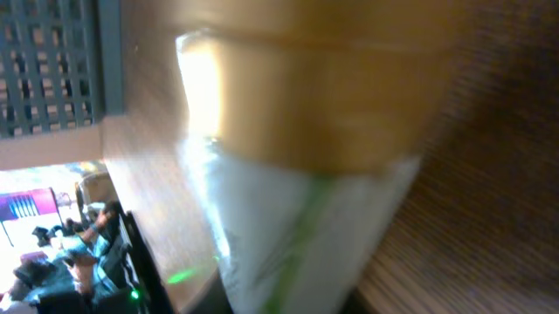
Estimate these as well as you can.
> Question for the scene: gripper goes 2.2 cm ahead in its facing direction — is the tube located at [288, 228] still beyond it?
Yep.
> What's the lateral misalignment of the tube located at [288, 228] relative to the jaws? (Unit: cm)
0.5 cm right.
